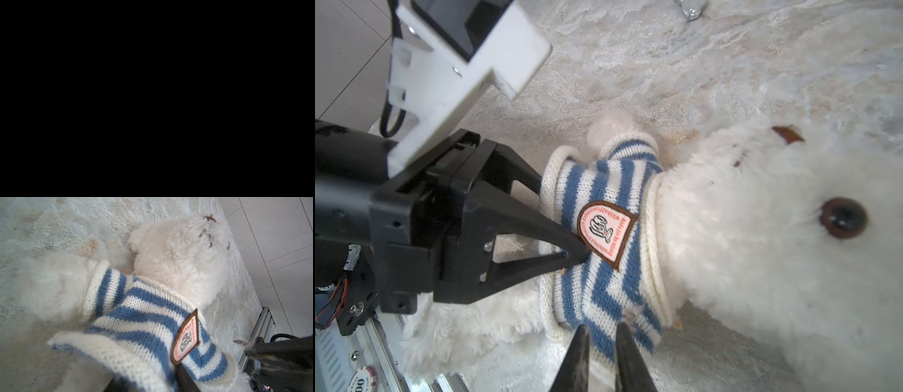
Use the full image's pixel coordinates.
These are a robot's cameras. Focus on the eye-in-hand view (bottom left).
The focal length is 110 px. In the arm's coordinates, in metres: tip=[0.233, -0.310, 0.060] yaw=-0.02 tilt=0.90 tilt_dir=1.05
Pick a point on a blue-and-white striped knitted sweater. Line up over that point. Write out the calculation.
Blue-and-white striped knitted sweater: at (135, 315)
Spot straight below the gripper: (128, 354)
Error right in the image ≈ -0.024 m (measured parallel to the ground, though from here the point appears right of the landing spot)
Error up in the image ≈ 0.034 m
Image right, in the arm's axes = (cos(yaw), sin(yaw)) = (cos(-0.02), sin(-0.02)) = (1.000, -0.020)
Image up, in the arm's axes = (-sin(yaw), cos(yaw)) = (0.020, 1.000)
Move = error right · image right + error up · image up = -0.024 · (1.000, -0.020) + 0.034 · (0.020, 1.000) = (-0.023, 0.034) m
Goal = tip + move = (0.233, -0.310) + (-0.023, 0.034) = (0.210, -0.276) m
Length of the move = √((-0.023)² + 0.034²) = 0.041 m
Lined up already (within 0.02 m)? 0.041 ≥ 0.02, so no
